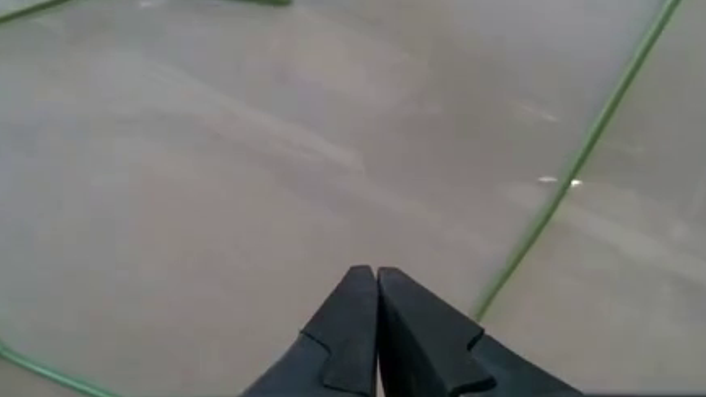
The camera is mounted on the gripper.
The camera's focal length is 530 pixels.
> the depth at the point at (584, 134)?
Approx. 23.9 centimeters.
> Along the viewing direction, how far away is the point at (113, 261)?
Approx. 30.2 centimeters.
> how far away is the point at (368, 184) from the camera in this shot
Approx. 26.3 centimeters.
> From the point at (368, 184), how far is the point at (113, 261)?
Approx. 15.9 centimeters.
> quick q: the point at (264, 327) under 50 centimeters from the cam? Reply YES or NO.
YES.
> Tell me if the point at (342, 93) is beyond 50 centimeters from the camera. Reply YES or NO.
NO.
